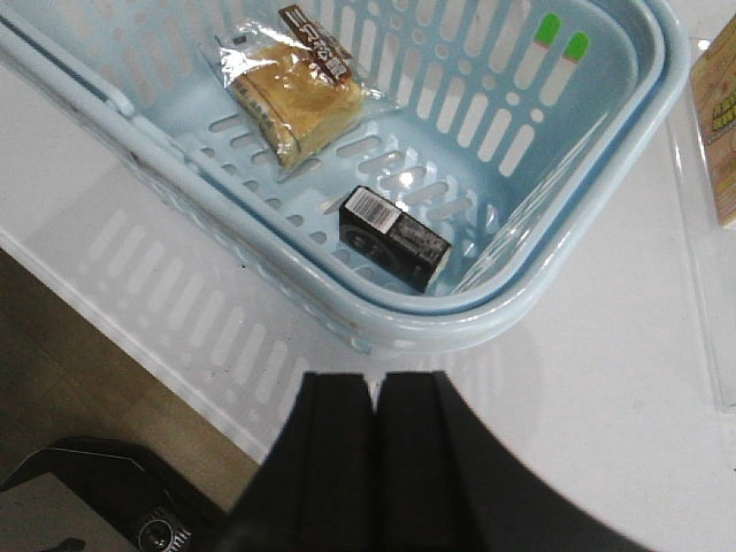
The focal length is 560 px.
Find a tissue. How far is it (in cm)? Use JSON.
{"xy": [393, 238], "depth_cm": 35.3}
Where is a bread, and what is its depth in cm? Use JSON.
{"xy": [297, 93], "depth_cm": 39.9}
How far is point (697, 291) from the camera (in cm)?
42.3
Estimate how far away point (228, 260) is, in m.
0.406
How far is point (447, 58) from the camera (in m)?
0.375
